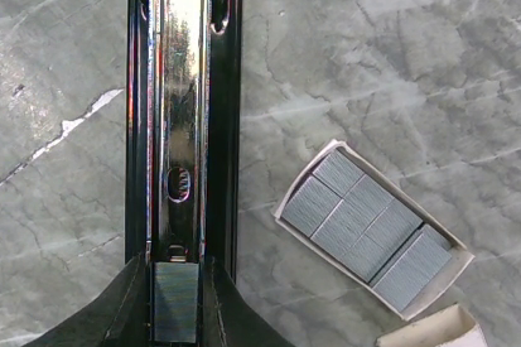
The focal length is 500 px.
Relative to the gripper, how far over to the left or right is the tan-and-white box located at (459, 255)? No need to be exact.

Right: 9 centimeters.

